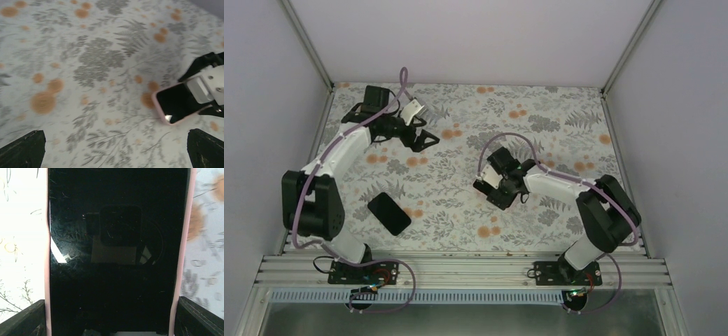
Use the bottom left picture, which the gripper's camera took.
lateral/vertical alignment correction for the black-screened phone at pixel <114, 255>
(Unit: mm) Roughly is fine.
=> 1 mm right and 32 mm up
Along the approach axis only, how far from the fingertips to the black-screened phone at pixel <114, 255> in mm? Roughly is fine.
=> ~9 mm
